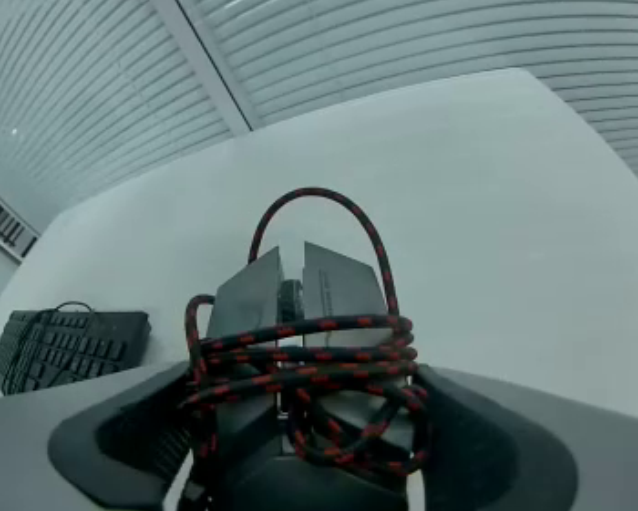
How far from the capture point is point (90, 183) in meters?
0.531

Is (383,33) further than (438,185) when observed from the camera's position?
Yes

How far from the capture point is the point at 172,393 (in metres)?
0.084

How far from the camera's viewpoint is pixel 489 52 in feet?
0.896

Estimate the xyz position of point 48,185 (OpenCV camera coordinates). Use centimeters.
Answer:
(-76.8, -18.3, 55.8)

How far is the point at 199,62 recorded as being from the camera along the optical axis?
0.326m

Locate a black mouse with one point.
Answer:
(299, 491)

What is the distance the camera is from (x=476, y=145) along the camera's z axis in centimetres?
21.6

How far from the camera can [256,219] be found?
25.9 cm

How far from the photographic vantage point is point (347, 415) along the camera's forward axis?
0.288 ft

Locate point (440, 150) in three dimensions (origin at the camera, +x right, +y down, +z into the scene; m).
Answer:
(0.110, -0.092, 0.227)

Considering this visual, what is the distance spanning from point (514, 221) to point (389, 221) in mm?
89

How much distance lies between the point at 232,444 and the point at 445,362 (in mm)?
111

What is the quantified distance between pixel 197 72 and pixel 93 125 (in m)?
0.288

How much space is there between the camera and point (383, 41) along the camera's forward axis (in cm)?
29.3

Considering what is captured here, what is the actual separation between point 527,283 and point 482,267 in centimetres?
2.9

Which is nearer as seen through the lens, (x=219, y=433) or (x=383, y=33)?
(x=219, y=433)

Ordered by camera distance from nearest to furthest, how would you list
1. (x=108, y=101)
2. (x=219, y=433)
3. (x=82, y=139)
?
(x=219, y=433)
(x=108, y=101)
(x=82, y=139)
